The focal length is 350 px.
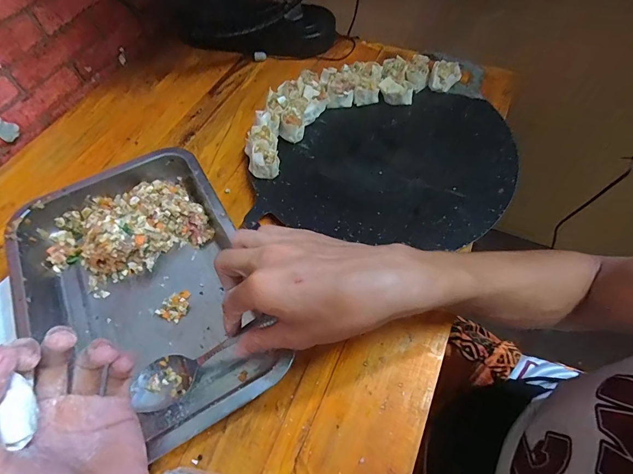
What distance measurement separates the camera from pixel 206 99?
0.53 metres

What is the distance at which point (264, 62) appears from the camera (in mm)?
573

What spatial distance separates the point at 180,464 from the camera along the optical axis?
28.5cm

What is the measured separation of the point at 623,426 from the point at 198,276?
37.7 centimetres

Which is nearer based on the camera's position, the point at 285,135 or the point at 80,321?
the point at 80,321

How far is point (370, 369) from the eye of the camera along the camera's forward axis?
31.9 centimetres

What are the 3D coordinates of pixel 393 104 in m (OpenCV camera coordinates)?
(0.111, -0.191, 0.503)

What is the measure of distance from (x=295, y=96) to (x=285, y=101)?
0.03 meters

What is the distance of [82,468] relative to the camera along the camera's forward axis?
20.8cm

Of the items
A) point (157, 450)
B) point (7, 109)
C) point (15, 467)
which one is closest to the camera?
point (15, 467)

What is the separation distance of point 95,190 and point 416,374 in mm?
407

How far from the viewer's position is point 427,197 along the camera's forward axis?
0.42 meters

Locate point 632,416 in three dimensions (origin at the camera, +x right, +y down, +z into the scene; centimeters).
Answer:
(22.0, 12.5, 24.4)

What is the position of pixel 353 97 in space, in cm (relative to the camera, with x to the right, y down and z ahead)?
(5.4, -20.0, 50.1)

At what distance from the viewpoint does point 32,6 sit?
0.44 meters

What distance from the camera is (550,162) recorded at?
78.0cm

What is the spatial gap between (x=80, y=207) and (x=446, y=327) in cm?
42.6

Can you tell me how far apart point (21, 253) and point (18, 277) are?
31 mm

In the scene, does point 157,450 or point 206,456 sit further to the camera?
point 206,456

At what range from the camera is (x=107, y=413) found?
9.46 inches

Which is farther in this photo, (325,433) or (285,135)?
(285,135)

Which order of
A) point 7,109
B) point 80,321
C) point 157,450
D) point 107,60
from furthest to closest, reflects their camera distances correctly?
1. point 107,60
2. point 7,109
3. point 80,321
4. point 157,450

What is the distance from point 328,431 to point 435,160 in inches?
13.15
